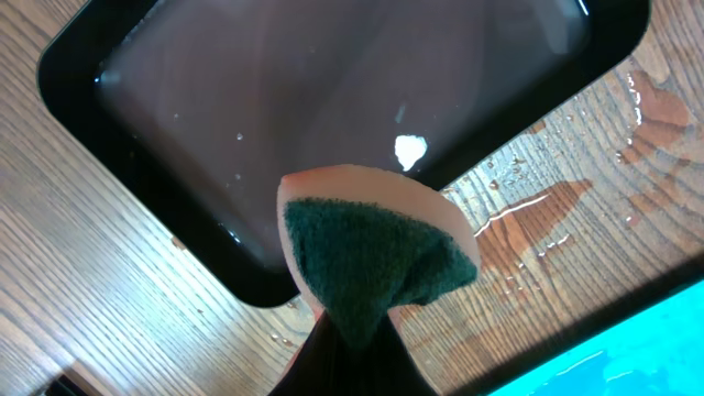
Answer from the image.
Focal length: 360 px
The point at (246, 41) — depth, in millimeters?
Roughly 209 millimeters.

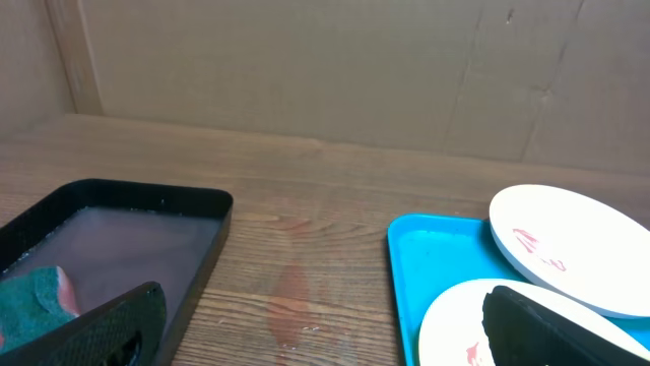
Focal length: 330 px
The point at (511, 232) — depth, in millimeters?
Roughly 382 millimeters.

